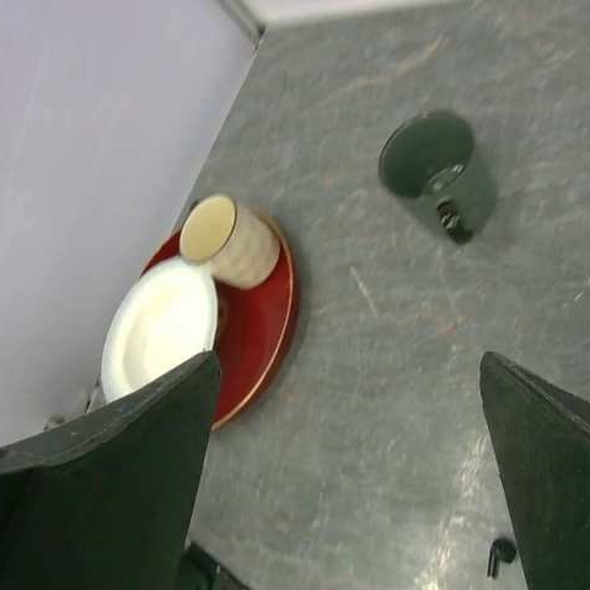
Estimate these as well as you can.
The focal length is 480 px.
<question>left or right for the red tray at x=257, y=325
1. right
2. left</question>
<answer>2. left</answer>
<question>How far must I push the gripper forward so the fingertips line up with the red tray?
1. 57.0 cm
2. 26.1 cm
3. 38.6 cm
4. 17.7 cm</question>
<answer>2. 26.1 cm</answer>
